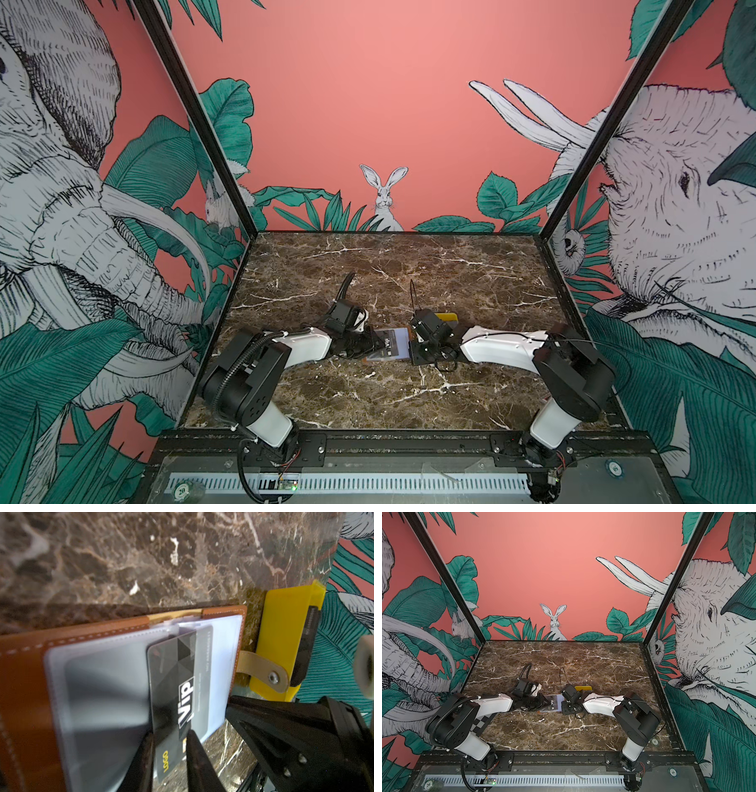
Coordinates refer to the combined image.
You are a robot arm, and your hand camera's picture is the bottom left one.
how should u move the fingers to reach the yellow tray at (278, 631) (side, height, depth)
Use m. Number only. Use signs: + is left and up and forward. (-0.119, 0.023, 0.098)
